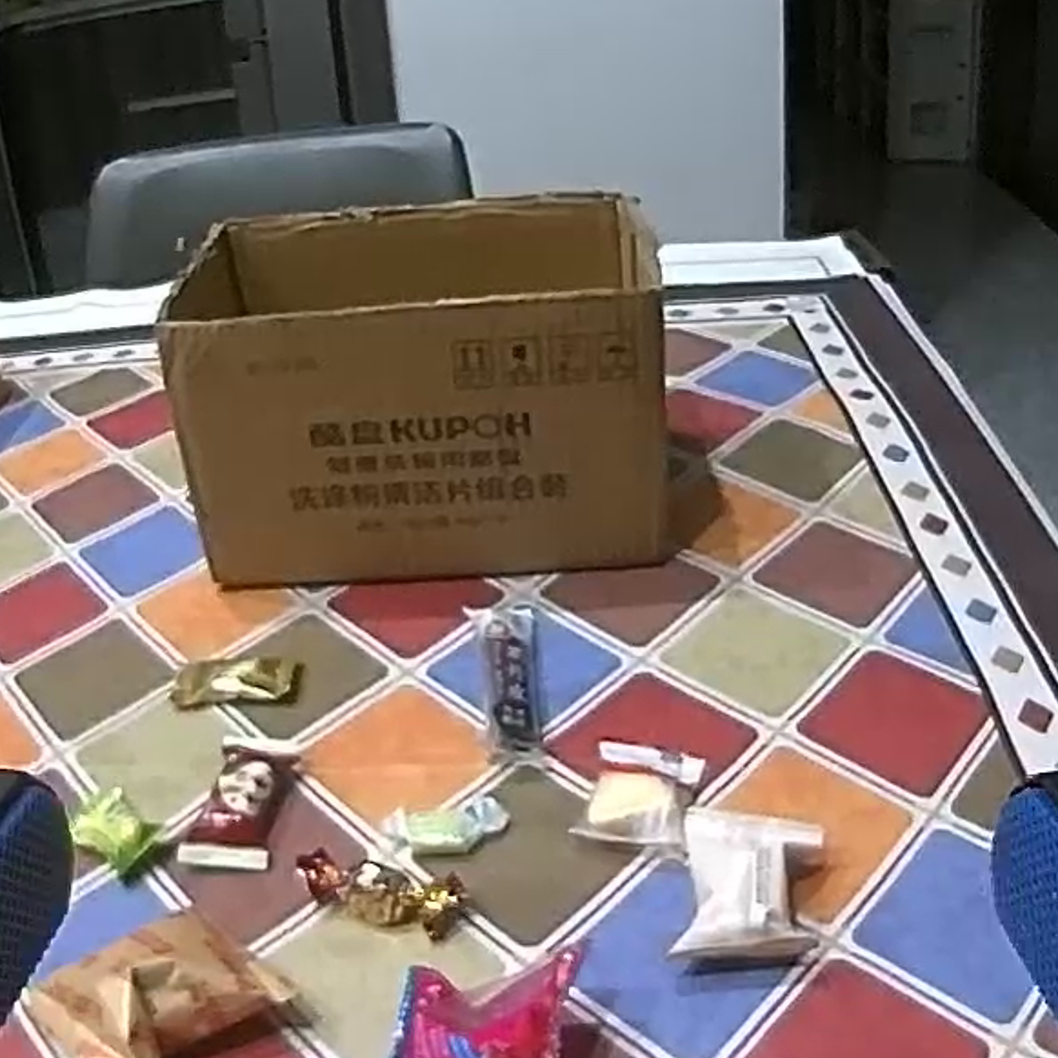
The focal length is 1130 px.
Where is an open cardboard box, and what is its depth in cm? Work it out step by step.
Location: (422, 388)
Endpoints: (169, 407), (666, 373)
Apparent size = sqrt((666 - 169)^2 + (407 - 373)^2) = 498 px
Real size: about 23.0 cm
Distance from the camera = focal length * real size / apparent size = 1130 * 23.0 / 498 = 52.2 cm
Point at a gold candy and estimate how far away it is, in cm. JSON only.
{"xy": [240, 684], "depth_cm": 49.0}
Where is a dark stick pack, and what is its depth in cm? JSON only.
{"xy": [513, 678], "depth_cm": 47.0}
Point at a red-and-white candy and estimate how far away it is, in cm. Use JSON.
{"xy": [240, 806], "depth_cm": 41.0}
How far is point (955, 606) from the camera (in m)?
0.512
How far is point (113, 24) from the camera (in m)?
3.370
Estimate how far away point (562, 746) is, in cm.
45.6
